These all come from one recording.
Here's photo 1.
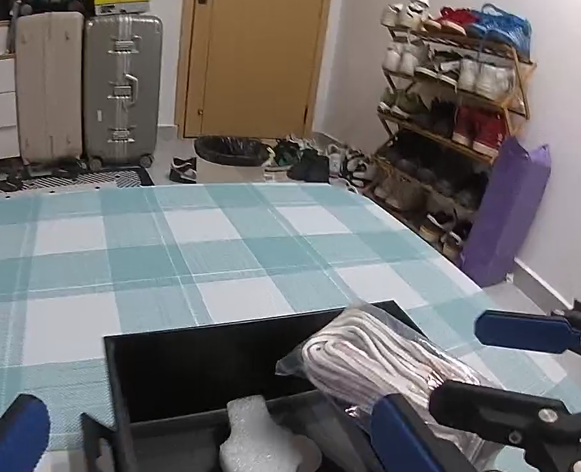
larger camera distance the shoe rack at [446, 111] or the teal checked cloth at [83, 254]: the shoe rack
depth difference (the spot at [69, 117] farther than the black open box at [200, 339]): 1.3 m
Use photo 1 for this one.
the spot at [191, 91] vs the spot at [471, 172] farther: the spot at [191, 91]
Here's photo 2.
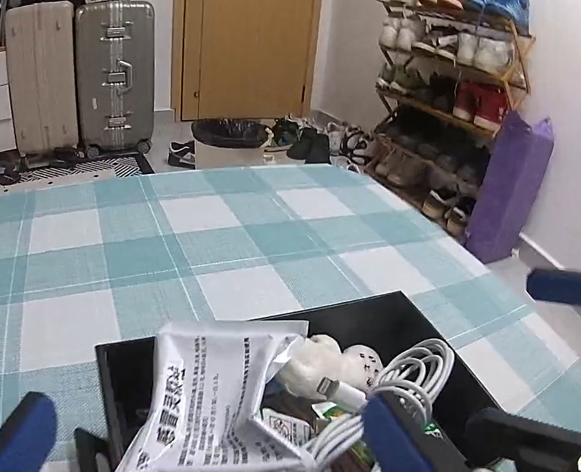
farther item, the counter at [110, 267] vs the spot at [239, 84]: the spot at [239, 84]
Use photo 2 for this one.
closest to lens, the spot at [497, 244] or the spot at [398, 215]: the spot at [398, 215]
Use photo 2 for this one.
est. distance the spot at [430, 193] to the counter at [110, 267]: 1.5 m
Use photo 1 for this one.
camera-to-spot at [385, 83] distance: 2.1 m
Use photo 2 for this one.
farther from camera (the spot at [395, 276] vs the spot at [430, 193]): the spot at [430, 193]
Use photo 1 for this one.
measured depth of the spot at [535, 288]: 1.4 m
